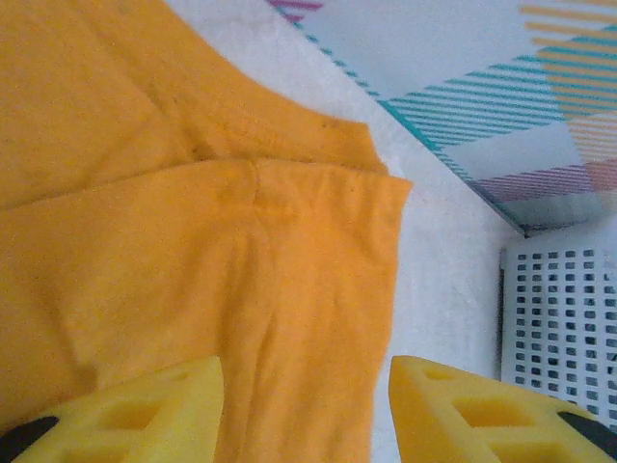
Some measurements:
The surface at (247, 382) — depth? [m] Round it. It's roughly 0.14 m from the lens.
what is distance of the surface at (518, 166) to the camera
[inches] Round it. 13 in, roughly.
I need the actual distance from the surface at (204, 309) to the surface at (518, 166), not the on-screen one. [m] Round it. Close to 0.31 m.
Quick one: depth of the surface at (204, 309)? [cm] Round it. 13 cm, roughly.
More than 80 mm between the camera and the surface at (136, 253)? Yes
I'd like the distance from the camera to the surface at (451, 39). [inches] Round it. Somewhere near 8 in.
